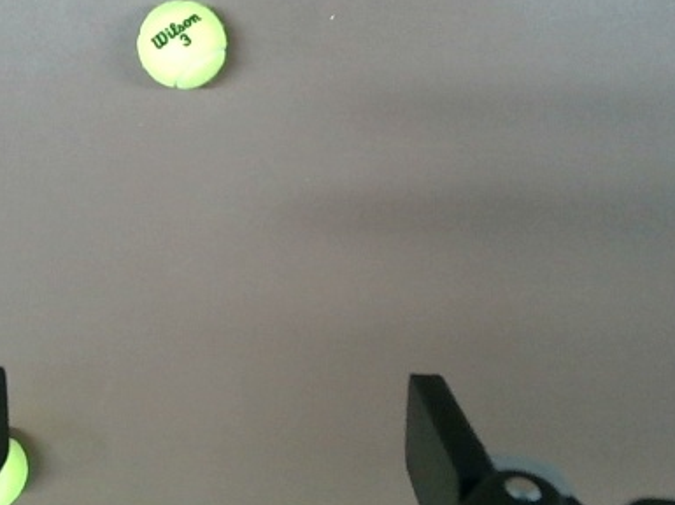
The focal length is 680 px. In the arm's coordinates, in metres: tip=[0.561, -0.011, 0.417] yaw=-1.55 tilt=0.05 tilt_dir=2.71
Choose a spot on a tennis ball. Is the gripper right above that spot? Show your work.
Tennis ball: pixel (181, 42)
Where the gripper would land: (250, 160)
Offset right in the picture ≈ -0.047 m
Offset up in the picture ≈ 0.098 m
Picture right, in the arm's axes = (cos(yaw), sin(yaw)) = (cos(-1.55), sin(-1.55)) = (0.021, -1.000)
Picture up, in the arm's axes = (-sin(yaw), cos(yaw)) = (1.000, 0.021)
Move = offset right × picture right + offset up × picture up = -0.047 × (0.021, -1.000) + 0.098 × (1.000, 0.021) = (0.097, 0.049) m
New position = tip + move = (0.561, -0.011) + (0.097, 0.049) = (0.658, 0.038) m
Length of the move = √(0.097² + 0.049²) = 0.109 m
Lined up (within 0.02 m)? 0.109 ≥ 0.02, so no
